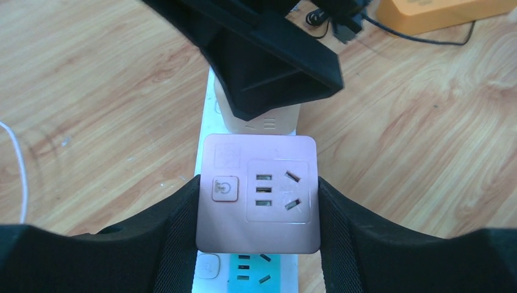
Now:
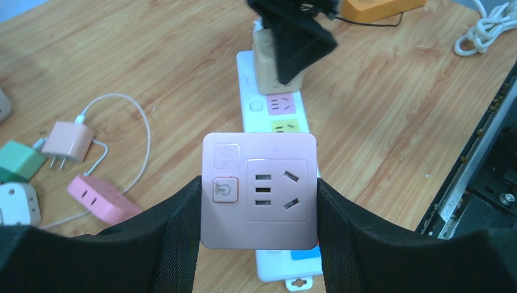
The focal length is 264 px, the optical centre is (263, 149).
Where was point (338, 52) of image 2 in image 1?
[360, 79]
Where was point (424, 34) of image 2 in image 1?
[505, 62]
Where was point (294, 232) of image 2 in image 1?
moved
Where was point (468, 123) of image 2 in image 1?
out of view
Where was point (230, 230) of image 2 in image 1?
moved
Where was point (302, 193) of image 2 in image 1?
moved
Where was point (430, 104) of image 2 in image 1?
[500, 192]
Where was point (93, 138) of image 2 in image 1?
out of view
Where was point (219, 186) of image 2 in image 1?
moved
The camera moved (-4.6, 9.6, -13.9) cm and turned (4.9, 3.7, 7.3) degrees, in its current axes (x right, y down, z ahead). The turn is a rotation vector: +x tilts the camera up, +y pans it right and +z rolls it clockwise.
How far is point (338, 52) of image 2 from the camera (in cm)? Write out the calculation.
Same point in image 1: (360, 79)
Lens distortion: small
Without the rotation = (360, 79) rotated by (-4.9, -3.7, -7.3) degrees = (332, 94)
Shift in y = 94 - 52 = 42 px
Pixels from centre = 94 - 149 = -55 px
Depth = (focal length × move down - pixels from centre × move ahead) / shift = (264 × 9.6 - (-55) × (-13.9)) / 42 = (2534.4 - 764.5) / 42 = 1769.9 / 42 = 42.1 cm
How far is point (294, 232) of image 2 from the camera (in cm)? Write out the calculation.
Same point in image 1: it moved, so can't triangulate
Depth ≈ 12.3 cm
